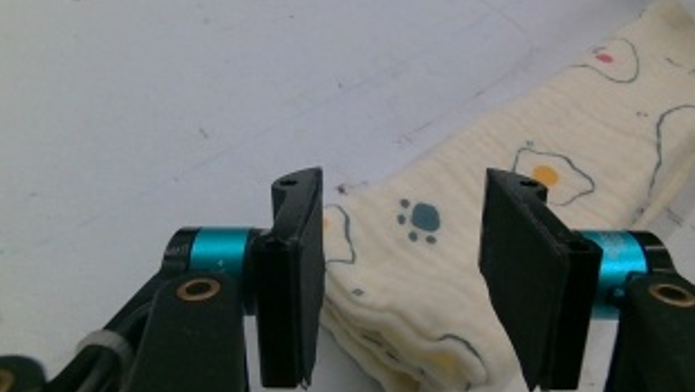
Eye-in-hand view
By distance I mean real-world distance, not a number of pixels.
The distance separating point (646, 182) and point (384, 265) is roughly 11.5cm.
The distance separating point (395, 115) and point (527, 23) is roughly 14.1cm.
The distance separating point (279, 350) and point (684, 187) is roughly 23.2cm.
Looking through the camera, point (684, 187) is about 22.9cm away.
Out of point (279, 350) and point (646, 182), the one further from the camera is point (646, 182).
